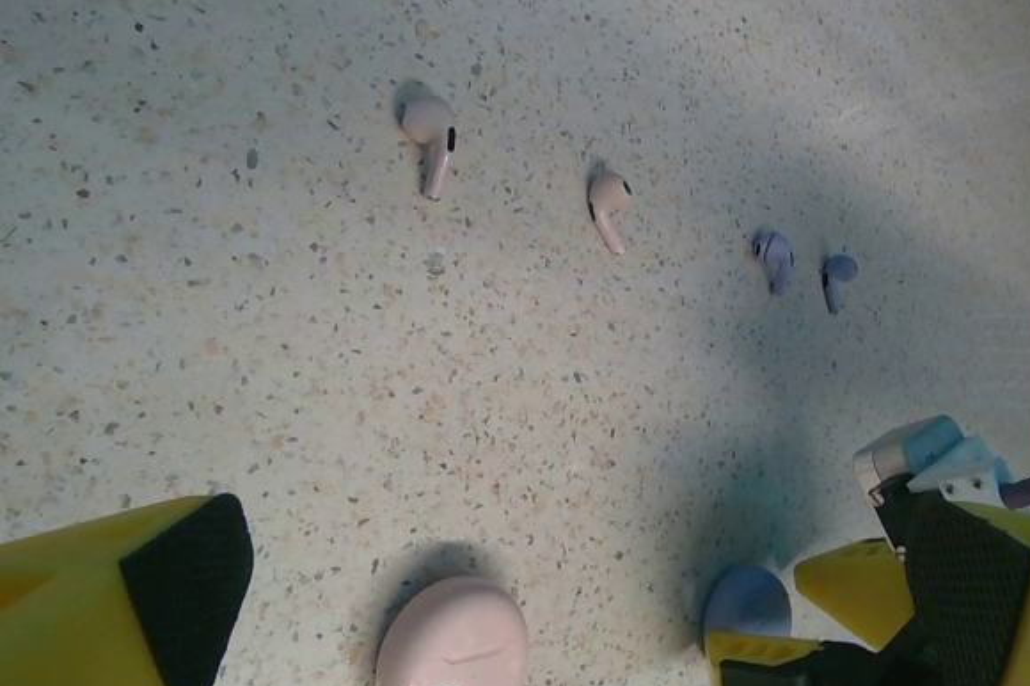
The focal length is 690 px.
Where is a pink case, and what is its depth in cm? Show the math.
Pixel: (453, 644)
Opposite edges: (382, 641), (528, 641)
Size in the image = 528 - 382 = 146 px
Physical size ≈ 4.6 cm
Distance from the camera = focal length × physical size / size in the image = 690 × 4.6 / 146 = 21.7 cm
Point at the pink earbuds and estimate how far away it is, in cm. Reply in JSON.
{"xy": [608, 207], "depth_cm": 27.0}
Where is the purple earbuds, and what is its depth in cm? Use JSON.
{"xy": [773, 256], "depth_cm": 33.8}
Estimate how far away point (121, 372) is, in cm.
16.9
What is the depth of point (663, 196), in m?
0.302
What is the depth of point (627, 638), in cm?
27.3
